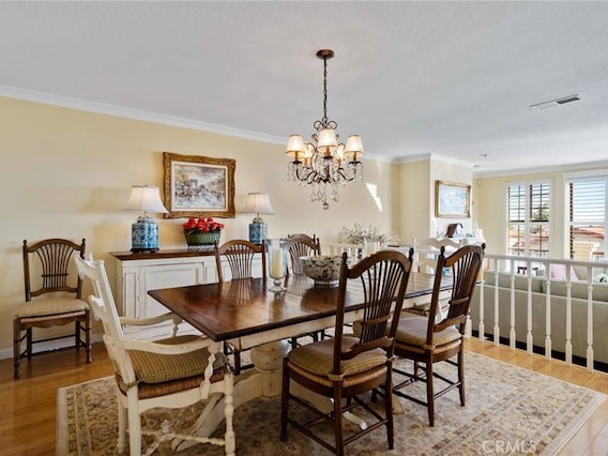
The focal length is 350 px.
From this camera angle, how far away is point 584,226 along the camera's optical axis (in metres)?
6.71

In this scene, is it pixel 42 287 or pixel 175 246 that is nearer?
pixel 42 287

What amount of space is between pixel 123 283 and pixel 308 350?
220 centimetres

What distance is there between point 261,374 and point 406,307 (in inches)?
39.5

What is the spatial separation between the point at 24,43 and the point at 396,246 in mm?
4792

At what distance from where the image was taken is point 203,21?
2103mm

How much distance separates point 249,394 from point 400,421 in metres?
0.93

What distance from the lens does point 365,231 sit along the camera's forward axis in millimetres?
5858

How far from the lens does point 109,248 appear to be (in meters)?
3.67

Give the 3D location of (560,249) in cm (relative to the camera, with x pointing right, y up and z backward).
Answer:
(509, -43, -689)

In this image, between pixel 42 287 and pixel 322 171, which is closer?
pixel 322 171

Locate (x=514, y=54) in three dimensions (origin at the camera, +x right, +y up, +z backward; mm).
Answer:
(1473, 1218, -2441)

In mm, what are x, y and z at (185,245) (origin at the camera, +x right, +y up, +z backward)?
(-1377, -205, -4152)

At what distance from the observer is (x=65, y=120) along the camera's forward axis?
11.3 ft

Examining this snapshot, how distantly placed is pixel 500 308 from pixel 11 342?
15.5 ft

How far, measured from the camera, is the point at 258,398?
243 centimetres

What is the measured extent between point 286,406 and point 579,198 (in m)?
7.48

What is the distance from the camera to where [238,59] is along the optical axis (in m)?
2.56

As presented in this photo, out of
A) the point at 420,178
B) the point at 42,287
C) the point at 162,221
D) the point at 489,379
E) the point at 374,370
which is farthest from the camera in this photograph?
the point at 420,178

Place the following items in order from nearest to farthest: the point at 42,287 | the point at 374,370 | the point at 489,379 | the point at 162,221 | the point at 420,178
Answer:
the point at 374,370, the point at 489,379, the point at 42,287, the point at 162,221, the point at 420,178

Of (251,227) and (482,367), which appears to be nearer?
(482,367)

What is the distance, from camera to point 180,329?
3.82 m

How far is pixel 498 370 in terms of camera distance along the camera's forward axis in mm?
2813
